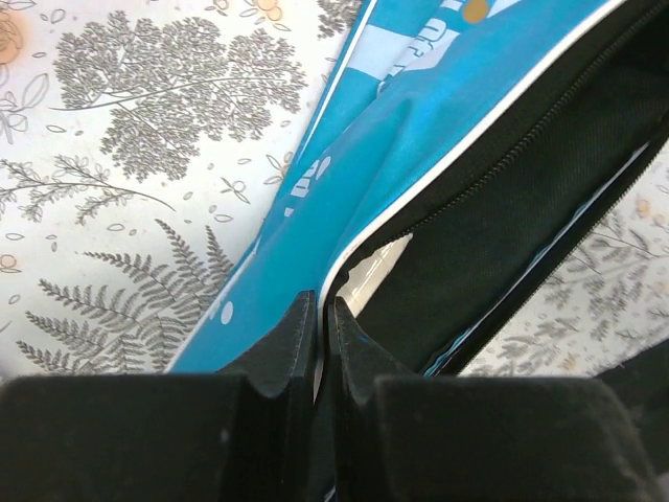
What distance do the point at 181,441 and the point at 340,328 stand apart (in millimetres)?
79

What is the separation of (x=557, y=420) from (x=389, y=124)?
0.133 m

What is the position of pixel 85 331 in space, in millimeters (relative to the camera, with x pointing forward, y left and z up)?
(235, 139, -44)

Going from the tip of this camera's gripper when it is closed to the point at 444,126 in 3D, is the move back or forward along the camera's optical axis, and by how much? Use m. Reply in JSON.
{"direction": "back", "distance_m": 0.020}

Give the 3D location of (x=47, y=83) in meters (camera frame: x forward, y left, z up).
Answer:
(0.213, 0.147, 0.090)

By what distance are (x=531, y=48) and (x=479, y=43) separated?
24 millimetres

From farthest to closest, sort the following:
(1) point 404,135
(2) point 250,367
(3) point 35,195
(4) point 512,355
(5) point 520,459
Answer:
(4) point 512,355 > (3) point 35,195 > (1) point 404,135 > (2) point 250,367 > (5) point 520,459

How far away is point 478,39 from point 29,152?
0.225 m

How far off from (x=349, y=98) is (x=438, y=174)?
0.427ft

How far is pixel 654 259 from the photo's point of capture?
12.44 inches

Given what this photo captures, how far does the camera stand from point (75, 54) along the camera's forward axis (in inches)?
8.42

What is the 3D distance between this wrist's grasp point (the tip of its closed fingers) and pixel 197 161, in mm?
133

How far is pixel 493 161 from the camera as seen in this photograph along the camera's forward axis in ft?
0.407

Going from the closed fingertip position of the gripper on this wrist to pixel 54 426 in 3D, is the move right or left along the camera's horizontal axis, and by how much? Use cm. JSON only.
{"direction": "left", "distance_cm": 1.9}

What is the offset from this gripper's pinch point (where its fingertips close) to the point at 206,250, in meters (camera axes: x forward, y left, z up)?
(0.094, 0.070, 0.021)

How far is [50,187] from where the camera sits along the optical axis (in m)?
0.220

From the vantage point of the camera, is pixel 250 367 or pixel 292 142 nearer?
pixel 250 367

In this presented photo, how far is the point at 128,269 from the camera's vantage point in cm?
23.5

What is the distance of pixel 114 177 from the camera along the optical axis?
226mm

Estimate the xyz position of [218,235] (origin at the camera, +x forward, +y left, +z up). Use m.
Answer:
(0.243, 0.064, 0.011)

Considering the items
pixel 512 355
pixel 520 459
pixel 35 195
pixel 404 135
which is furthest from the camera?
pixel 512 355

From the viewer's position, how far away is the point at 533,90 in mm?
119

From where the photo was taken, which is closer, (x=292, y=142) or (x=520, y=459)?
(x=520, y=459)

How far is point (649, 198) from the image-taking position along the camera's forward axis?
0.306 m

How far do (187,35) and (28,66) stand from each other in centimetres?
8.3

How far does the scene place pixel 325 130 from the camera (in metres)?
0.239

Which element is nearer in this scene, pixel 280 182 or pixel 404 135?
pixel 404 135
